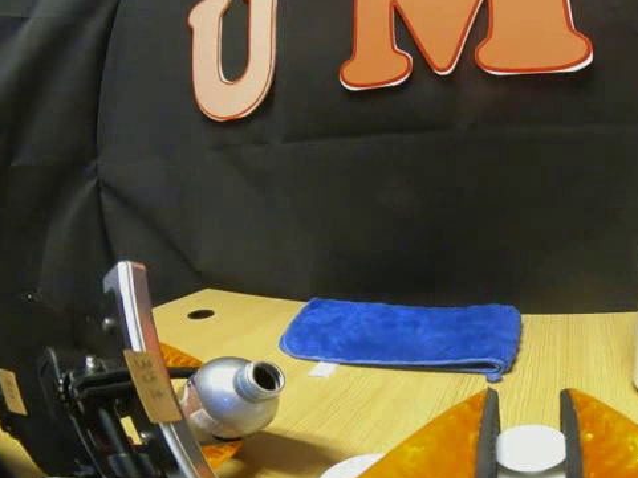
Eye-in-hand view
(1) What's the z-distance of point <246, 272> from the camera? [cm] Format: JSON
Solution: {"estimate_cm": 88.6}
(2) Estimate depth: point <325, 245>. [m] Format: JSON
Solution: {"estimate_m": 0.732}
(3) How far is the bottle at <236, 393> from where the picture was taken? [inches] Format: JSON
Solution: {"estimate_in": 10.7}
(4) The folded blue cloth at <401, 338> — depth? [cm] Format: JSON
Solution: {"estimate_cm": 55.6}
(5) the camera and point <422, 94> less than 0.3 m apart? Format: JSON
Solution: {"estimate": false}
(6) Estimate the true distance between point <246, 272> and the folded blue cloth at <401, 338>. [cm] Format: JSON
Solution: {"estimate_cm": 42.8}
